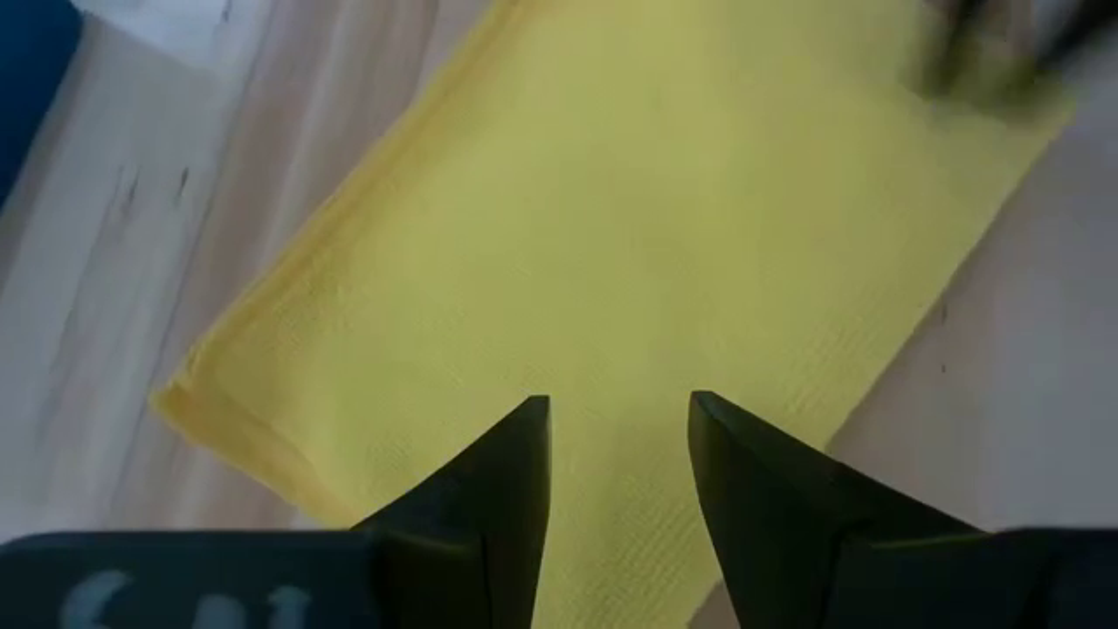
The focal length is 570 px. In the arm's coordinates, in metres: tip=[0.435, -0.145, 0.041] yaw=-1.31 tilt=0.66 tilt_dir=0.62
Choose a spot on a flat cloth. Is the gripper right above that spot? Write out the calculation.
Flat cloth: pixel (615, 435)
Where the gripper would land: (644, 433)
Offset right in the image: about -0.007 m
Offset up in the image: about 0.000 m
Image right, in the arm's axes = (cos(yaw), sin(yaw)) = (cos(-1.31), sin(-1.31)) = (0.258, -0.966)
Image up, in the arm's axes = (-sin(yaw), cos(yaw)) = (0.966, 0.258)
Move = offset right * image right + offset up * image up = -0.007 * (0.258, -0.966) + 0.000 * (0.966, 0.258) = (-0.002, 0.007) m
New position = tip + move = (0.435, -0.145) + (-0.002, 0.007) = (0.433, -0.138) m
Length of the move = sqrt((-0.002)^2 + 0.007^2) = 0.007 m
Lined up (within 0.02 m)? 0.007 < 0.02, so yes
